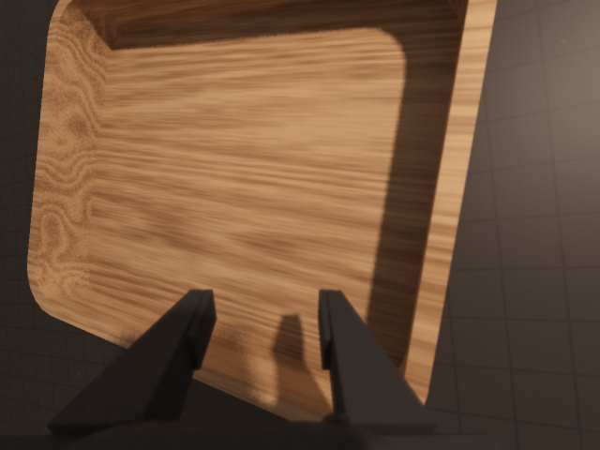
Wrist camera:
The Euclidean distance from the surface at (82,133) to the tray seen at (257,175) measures 12.8 centimetres.
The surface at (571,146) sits 11.2 centimetres from the camera.
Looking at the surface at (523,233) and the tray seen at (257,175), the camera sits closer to the surface at (523,233).
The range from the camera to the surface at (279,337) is 15.4 centimetres.
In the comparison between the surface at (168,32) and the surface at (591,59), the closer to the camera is the surface at (591,59).
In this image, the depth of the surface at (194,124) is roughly 17.4 centimetres.
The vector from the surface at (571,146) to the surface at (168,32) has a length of 21.4 centimetres.
